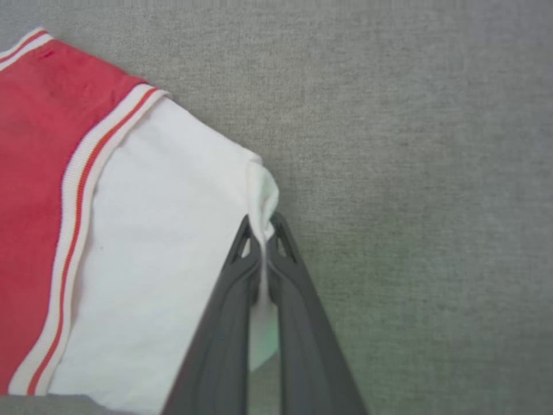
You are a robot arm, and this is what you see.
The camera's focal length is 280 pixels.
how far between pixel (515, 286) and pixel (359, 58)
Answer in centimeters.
12.2
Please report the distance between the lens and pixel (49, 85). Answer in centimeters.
14.7
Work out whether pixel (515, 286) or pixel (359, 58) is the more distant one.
pixel (359, 58)
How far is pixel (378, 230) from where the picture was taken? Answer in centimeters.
12.5
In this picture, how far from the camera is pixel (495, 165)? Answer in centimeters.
12.4
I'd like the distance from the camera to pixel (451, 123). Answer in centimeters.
12.9
